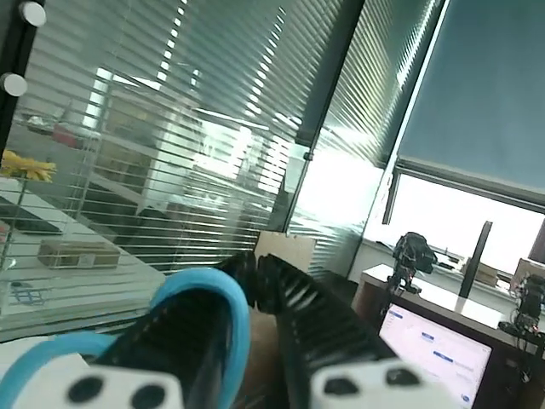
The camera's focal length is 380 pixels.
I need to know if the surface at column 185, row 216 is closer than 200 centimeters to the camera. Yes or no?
Yes.
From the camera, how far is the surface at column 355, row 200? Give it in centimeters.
The camera is 227.4 centimeters from the surface at column 355, row 200.
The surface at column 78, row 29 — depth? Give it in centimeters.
Maybe 72.5 centimeters.
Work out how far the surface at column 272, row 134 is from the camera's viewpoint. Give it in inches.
Close to 54.9 inches.
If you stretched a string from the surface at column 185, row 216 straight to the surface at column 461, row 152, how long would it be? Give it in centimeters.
That's roughly 199.8 centimeters.
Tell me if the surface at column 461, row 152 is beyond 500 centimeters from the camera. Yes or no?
No.
